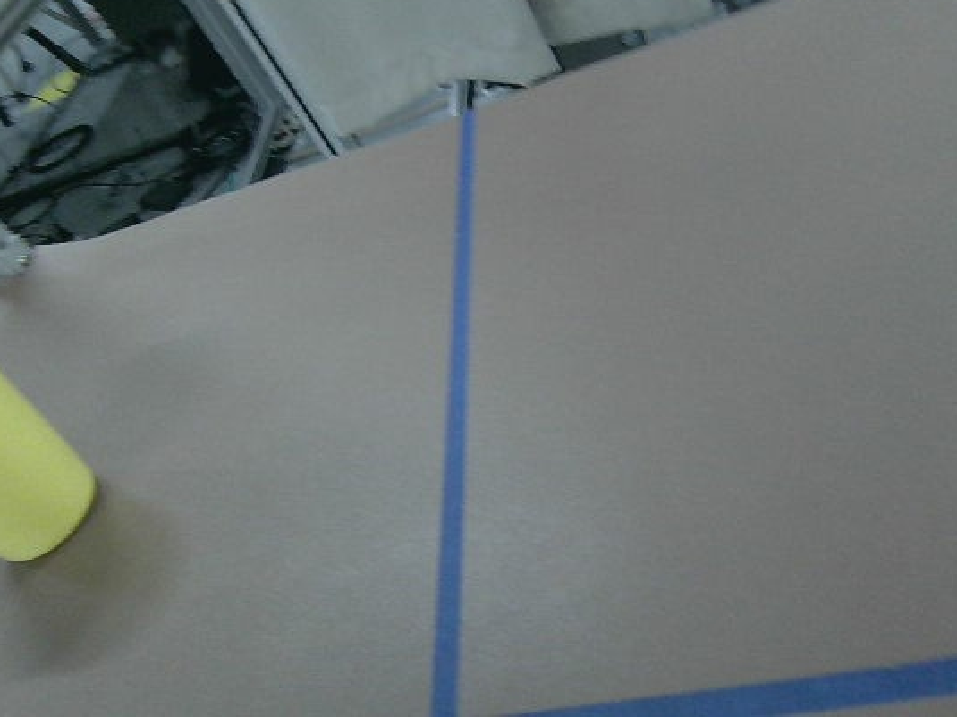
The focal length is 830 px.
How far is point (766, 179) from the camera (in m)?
0.388
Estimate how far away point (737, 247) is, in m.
0.368
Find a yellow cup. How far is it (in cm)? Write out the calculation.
Pixel: (13, 485)
Edge pixels: (16, 388), (16, 560)
Span in pixels = 560 - 388 = 172 px
Physical span ≈ 8.4 cm
Distance from the camera = focal length * physical span / span in pixels = 830 * 8.4 / 172 = 40.5 cm
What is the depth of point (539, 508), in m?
0.321
